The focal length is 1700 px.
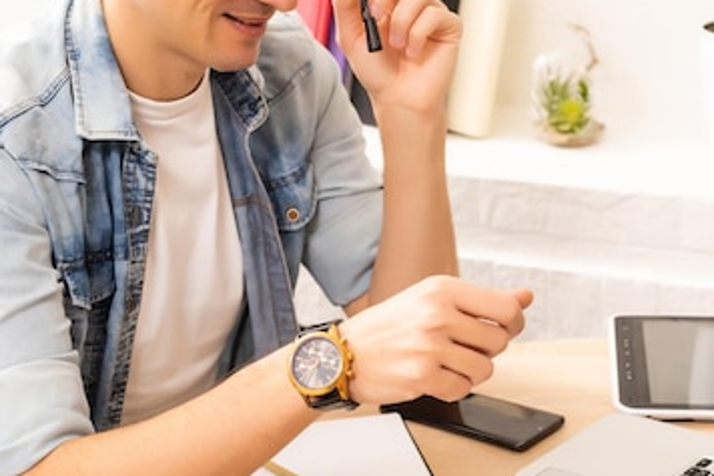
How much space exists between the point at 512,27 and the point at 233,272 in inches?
47.8

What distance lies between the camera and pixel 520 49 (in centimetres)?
286

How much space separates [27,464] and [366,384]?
0.29 metres

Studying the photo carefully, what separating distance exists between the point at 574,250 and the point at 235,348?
98 cm

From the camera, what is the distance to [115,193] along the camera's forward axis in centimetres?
163

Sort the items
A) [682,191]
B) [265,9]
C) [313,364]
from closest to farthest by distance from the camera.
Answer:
[313,364] → [265,9] → [682,191]

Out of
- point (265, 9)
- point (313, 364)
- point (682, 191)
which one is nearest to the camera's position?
point (313, 364)

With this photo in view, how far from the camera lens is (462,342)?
1353 millimetres

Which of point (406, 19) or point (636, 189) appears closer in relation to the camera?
point (406, 19)

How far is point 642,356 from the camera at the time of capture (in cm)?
174

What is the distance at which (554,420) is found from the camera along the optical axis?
161cm

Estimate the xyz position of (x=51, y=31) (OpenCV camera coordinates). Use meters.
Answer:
(-0.30, -0.20, 1.64)

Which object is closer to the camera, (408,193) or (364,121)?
(408,193)

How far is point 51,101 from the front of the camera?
159cm

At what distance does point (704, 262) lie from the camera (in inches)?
102

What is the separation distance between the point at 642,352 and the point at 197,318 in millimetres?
460

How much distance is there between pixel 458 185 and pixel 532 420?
3.58 ft

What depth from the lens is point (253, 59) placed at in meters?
1.66

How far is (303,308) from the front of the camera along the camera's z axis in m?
2.83

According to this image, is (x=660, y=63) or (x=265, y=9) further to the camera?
(x=660, y=63)

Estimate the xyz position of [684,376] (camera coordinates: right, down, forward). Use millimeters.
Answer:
(326, 138, 1688)

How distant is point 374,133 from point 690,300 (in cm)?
61

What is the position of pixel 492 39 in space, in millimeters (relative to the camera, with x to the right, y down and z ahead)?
(219, -321, 2731)
